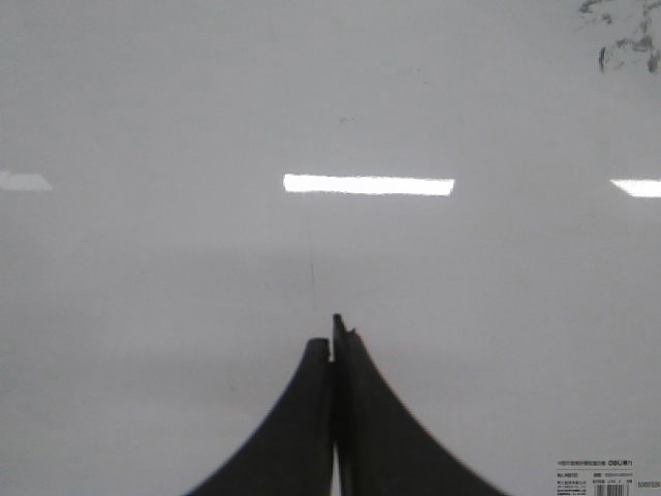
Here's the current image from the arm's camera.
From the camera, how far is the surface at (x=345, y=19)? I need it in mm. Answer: 314 millimetres
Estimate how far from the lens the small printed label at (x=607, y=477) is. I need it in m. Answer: 0.301 metres
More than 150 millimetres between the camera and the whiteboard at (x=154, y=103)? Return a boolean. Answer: True
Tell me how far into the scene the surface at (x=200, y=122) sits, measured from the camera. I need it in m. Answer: 0.314 metres
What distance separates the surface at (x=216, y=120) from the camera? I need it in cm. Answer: 31.4 centimetres
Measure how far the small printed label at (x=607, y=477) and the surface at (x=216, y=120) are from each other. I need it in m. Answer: 0.316 metres
